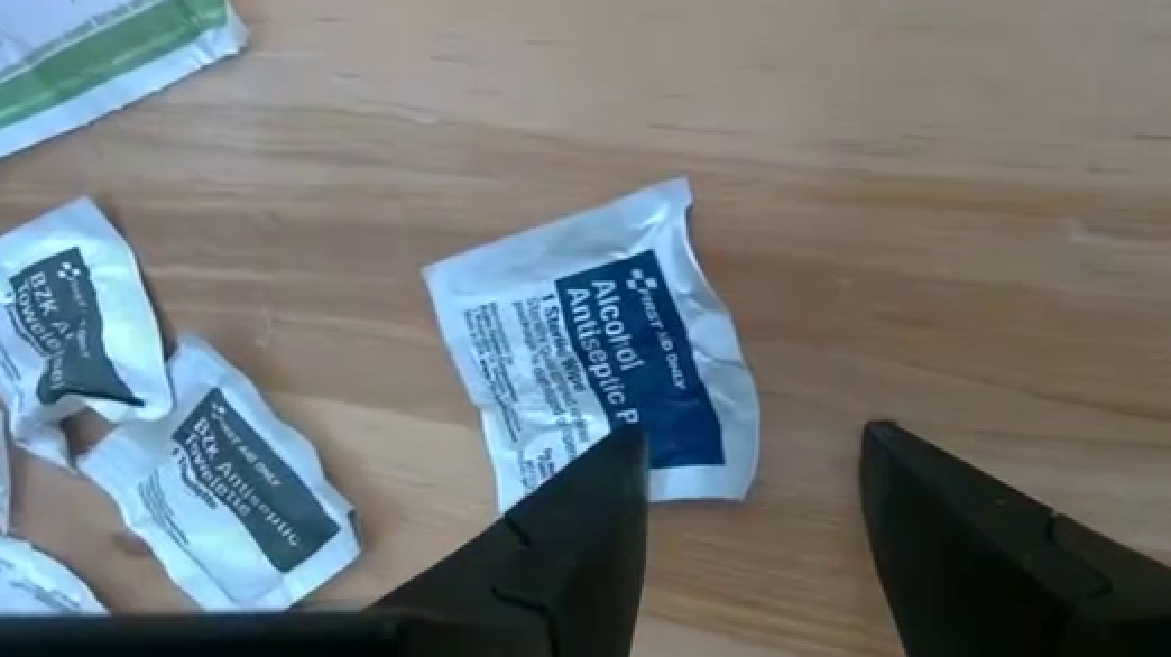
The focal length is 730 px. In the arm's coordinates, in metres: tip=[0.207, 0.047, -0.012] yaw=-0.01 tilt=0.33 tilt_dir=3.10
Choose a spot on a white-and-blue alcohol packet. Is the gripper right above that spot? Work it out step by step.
White-and-blue alcohol packet: pixel (604, 359)
Spot straight below the gripper: (765, 450)
Offset right in the image ~ -0.025 m
Offset up in the image ~ 0.013 m
Image right, in the arm's axes = (cos(yaw), sin(yaw)) = (cos(-0.01), sin(-0.01)) = (1.000, -0.010)
Image up, in the arm's axes = (-sin(yaw), cos(yaw)) = (0.010, 1.000)
Move = offset right * image right + offset up * image up = -0.025 * (1.000, -0.010) + 0.013 * (0.010, 1.000) = (-0.025, 0.013) m
Goal = tip + move = (0.207, 0.047) + (-0.025, 0.013) = (0.182, 0.060) m
Length of the move = sqrt((-0.025)**2 + 0.013**2) = 0.028 m
Lined up (within 0.02 m)? 0.028 >= 0.02, so no
